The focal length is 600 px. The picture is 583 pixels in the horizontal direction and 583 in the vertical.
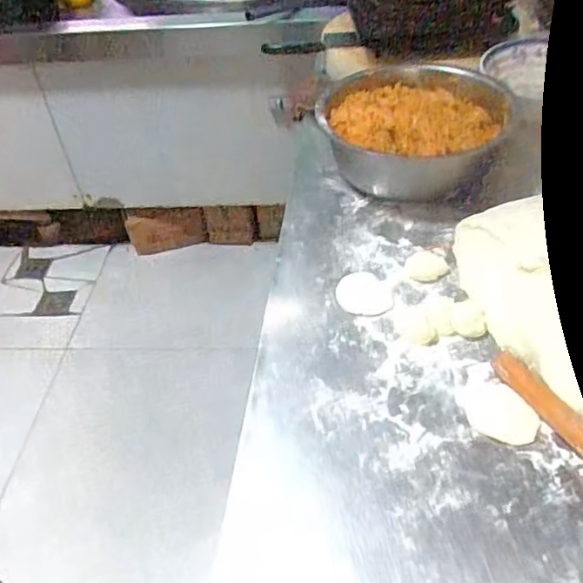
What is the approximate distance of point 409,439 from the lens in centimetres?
60.3

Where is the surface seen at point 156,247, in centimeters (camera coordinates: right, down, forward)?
(-48.9, -15.9, 217.5)

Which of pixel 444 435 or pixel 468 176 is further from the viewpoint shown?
pixel 468 176

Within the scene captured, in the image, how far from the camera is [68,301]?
2.044 m

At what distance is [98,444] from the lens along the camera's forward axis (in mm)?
1721

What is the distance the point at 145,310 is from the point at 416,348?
1500mm

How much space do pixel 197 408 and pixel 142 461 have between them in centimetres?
21.7

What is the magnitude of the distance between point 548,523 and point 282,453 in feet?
0.822

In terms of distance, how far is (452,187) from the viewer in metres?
0.878

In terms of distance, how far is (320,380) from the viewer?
67.1 cm

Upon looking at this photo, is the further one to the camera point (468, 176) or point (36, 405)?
point (36, 405)

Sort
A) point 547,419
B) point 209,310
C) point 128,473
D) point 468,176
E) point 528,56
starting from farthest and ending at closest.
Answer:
1. point 209,310
2. point 128,473
3. point 528,56
4. point 468,176
5. point 547,419

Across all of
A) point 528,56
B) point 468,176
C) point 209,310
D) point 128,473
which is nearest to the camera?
point 468,176

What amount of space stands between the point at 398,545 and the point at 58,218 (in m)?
1.893

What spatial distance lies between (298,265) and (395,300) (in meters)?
0.153

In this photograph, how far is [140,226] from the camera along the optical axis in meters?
2.113

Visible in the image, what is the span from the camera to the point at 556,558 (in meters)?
0.507

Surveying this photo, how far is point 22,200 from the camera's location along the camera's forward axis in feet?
6.754

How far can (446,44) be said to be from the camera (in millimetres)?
1304

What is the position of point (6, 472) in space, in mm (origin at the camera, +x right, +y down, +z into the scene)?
(-777, 495, 1640)

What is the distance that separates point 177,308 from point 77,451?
1.874 ft

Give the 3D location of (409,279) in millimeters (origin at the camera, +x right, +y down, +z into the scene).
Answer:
(152, -15, 775)
